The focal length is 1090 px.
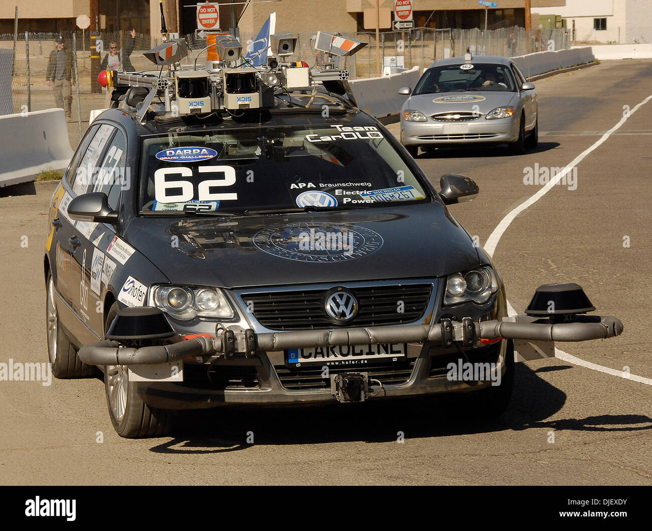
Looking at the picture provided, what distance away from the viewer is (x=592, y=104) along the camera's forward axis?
31.9 meters

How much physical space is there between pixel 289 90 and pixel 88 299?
2085mm

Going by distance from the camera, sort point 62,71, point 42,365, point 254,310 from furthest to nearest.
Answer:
point 62,71
point 42,365
point 254,310

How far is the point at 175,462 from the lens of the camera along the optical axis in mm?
5207

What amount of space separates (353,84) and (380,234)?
68.0ft

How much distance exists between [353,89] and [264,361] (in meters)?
21.2

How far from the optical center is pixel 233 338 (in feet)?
16.4

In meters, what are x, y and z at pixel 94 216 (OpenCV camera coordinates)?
(-1.26, -0.27, 5.93)

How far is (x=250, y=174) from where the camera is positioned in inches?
248

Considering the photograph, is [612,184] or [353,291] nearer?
[353,291]

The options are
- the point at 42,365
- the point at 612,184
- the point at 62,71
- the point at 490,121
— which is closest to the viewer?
the point at 42,365

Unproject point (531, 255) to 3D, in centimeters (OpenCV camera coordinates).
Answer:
(202, -10, 1072)

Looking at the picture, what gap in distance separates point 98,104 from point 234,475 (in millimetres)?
31598

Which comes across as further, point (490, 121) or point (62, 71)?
point (62, 71)

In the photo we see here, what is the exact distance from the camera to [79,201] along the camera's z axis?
19.7ft

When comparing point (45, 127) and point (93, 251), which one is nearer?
point (93, 251)

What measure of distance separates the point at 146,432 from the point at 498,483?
183 centimetres

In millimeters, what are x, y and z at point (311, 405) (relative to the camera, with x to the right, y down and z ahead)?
(-68, 664, 5195)

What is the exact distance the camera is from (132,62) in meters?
46.7

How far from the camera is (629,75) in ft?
163

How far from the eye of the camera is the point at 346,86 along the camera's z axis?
7.68 m

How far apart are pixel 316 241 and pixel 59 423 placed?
1798 millimetres

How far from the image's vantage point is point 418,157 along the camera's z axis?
2025cm
